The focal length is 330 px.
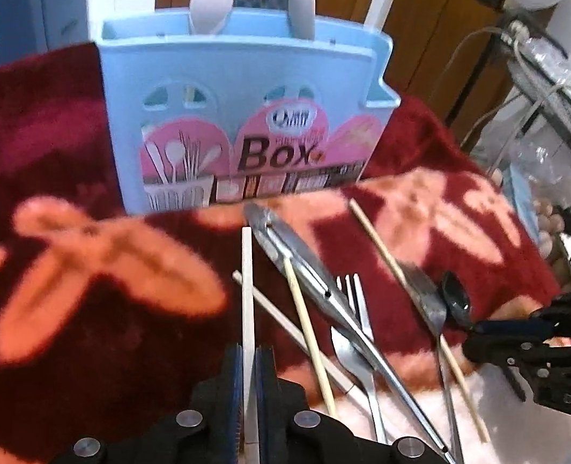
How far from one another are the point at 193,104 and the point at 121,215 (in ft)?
0.320

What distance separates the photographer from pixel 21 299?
13.7 cm

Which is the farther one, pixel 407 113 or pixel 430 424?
pixel 407 113

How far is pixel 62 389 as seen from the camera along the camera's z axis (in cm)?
11.8

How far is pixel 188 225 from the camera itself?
195mm

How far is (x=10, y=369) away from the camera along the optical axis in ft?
0.372

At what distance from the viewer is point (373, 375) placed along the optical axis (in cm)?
16.1

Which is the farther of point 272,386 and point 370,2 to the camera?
point 370,2

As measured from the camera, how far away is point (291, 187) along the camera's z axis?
23.3 centimetres

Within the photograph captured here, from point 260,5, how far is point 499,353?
1425mm

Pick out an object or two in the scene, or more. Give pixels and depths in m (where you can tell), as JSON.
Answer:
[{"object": "light blue utensil box", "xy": [243, 116], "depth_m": 0.168}, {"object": "white chopstick", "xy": [247, 287]}]

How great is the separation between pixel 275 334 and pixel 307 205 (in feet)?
0.320

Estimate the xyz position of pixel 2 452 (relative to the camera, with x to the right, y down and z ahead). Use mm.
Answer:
(-135, 103, 87)

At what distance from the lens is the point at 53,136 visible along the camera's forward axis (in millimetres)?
218

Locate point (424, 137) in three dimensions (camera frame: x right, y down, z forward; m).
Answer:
(0.159, -0.109, 0.342)

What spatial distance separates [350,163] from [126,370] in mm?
202

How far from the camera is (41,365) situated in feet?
0.397

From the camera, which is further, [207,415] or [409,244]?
[409,244]
